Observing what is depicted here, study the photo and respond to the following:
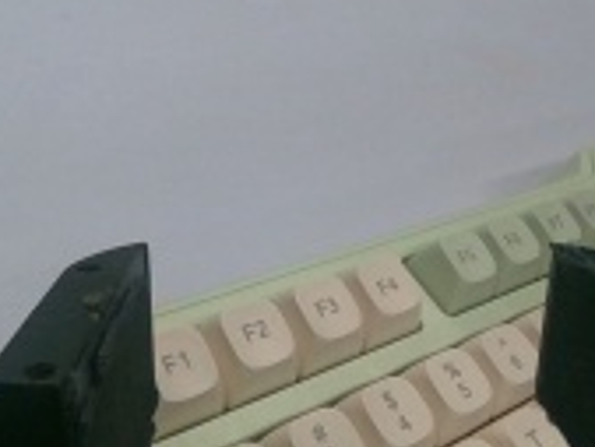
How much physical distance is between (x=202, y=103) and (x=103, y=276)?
0.20 metres

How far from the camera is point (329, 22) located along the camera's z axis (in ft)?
1.19

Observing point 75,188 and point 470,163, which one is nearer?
point 75,188

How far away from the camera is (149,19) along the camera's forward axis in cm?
31.7

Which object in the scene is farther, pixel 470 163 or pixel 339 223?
pixel 470 163

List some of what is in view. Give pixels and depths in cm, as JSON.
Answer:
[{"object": "keyboard", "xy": [508, 248], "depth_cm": 20.1}]

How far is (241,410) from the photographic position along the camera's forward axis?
0.486 ft

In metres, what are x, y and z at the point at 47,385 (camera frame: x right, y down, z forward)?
(-0.023, 0.015, 0.069)

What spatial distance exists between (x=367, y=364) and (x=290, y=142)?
0.13 metres

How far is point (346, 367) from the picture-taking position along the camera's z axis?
0.540 ft

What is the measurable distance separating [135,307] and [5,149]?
0.16 metres

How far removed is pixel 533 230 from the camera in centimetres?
21.4

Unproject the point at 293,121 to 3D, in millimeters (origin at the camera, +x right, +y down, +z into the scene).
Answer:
(-2, -38, 292)

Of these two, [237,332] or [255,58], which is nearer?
[237,332]

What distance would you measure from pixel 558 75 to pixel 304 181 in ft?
0.62

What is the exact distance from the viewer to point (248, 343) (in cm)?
15.1

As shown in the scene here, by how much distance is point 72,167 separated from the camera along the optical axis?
23.6 cm

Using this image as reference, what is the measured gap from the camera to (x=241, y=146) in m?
0.27
